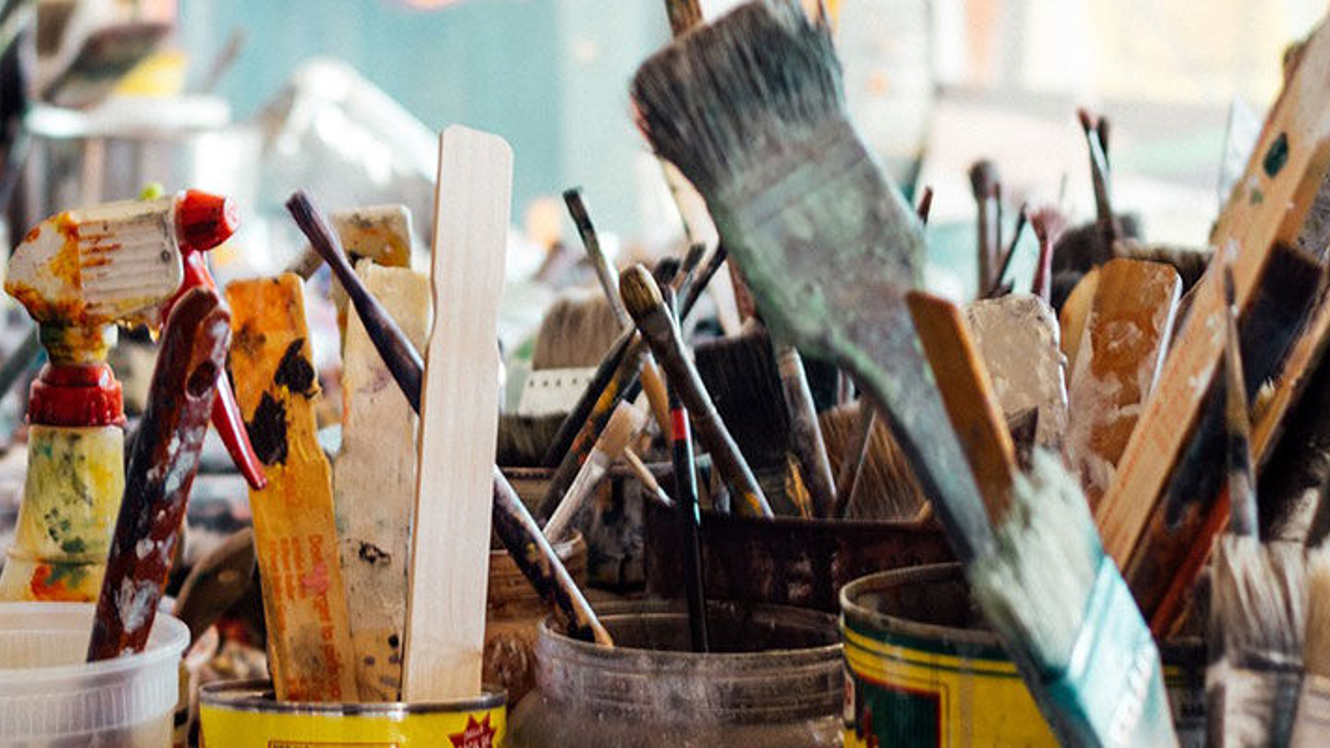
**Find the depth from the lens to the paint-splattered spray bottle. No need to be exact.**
1054 mm

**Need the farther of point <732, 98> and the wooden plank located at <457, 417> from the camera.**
the wooden plank located at <457, 417>

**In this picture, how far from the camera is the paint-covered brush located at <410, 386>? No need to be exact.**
947 mm

